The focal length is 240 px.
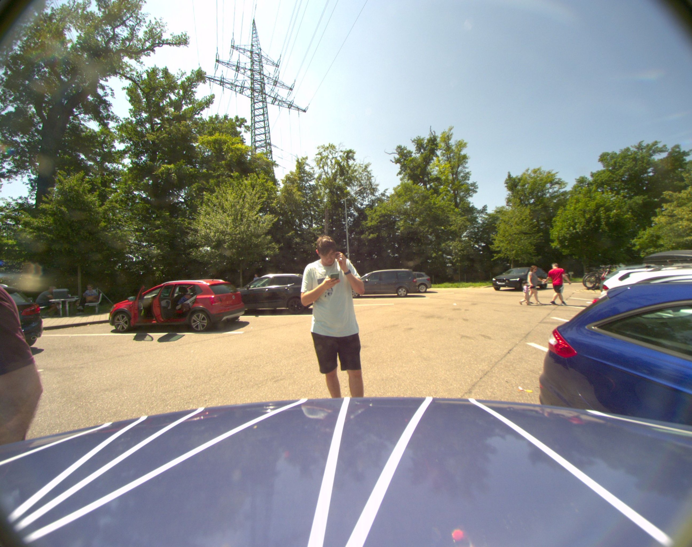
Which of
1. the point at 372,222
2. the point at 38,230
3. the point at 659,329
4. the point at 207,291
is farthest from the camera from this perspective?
the point at 372,222

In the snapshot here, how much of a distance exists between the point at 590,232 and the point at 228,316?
32.3 meters

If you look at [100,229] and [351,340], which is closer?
[351,340]

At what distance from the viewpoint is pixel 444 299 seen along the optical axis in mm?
14027

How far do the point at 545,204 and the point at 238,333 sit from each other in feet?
156

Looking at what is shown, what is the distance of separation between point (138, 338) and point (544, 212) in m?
53.3

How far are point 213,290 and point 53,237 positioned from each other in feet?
35.5

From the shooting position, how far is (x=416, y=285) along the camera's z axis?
47.8 ft

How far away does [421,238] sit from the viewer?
1187 inches

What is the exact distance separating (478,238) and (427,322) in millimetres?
31647

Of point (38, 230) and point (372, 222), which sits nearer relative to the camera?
point (38, 230)

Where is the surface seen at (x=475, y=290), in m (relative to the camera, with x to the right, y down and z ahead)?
(10.21, 1.10, 19.34)

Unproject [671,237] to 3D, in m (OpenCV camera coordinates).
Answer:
(20.22, -2.41, 15.18)

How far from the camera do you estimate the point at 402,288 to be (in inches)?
585

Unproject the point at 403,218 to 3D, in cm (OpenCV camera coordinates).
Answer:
(666, -684, 2892)

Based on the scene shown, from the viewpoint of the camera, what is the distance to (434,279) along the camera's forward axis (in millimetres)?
32174

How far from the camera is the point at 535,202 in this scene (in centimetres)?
3732

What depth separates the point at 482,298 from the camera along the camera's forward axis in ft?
46.0

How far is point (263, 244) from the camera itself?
631 inches

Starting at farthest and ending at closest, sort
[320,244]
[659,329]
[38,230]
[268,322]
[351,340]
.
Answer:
[320,244] > [38,230] > [268,322] > [351,340] > [659,329]

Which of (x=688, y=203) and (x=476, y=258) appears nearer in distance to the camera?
(x=688, y=203)

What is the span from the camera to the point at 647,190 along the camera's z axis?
46046 mm

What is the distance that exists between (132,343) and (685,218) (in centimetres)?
2588
